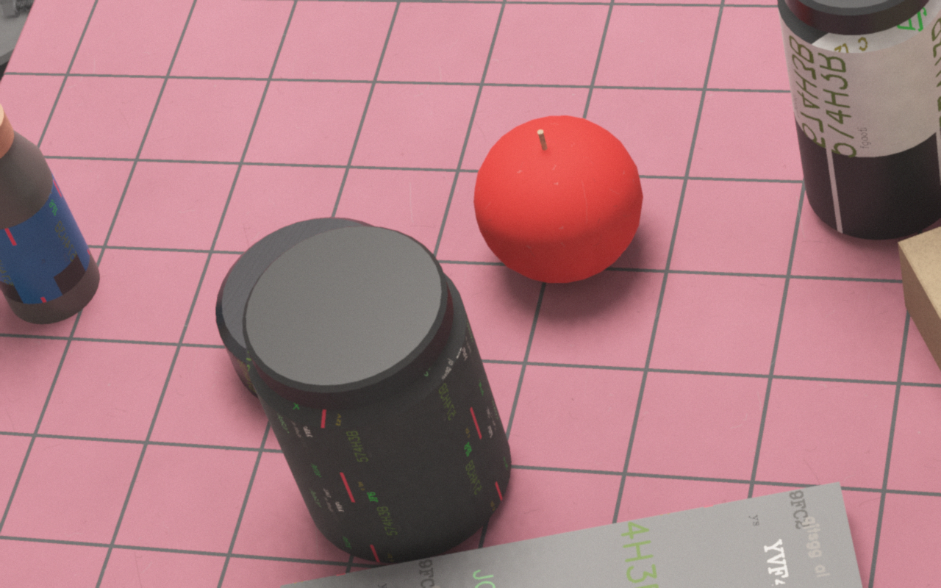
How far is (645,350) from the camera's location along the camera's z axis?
1.089 meters

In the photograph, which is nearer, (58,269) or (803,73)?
(803,73)

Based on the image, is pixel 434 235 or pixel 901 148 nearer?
pixel 901 148

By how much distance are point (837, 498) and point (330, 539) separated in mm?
203

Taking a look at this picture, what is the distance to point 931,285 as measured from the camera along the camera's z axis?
1026 mm

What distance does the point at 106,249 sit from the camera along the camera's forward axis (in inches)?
46.63

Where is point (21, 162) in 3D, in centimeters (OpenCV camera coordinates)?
(-18.9, -5.5, 110.3)

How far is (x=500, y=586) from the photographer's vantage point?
39.66 inches

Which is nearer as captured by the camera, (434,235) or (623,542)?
(623,542)

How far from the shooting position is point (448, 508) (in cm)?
102.1

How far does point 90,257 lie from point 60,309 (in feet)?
0.087

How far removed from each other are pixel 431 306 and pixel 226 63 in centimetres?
31.2

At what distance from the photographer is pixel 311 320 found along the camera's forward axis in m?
0.978

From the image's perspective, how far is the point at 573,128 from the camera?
108.8 centimetres

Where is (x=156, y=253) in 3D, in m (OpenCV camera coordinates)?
(-0.141, -0.018, 1.177)

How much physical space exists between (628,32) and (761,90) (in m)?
0.075

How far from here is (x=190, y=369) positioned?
3.711 feet
